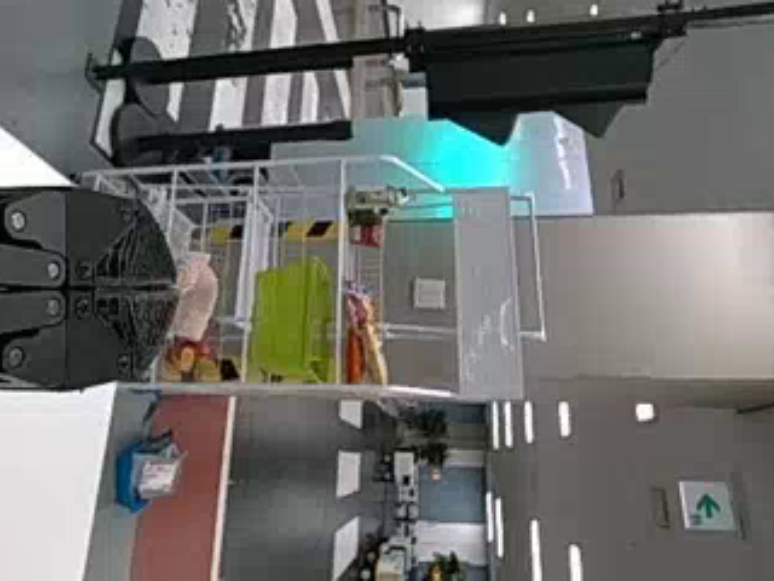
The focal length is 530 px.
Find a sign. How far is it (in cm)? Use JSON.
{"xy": [707, 514], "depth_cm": 258.8}
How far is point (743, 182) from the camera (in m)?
2.604
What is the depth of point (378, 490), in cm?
1041.1
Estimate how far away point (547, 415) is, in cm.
697.2
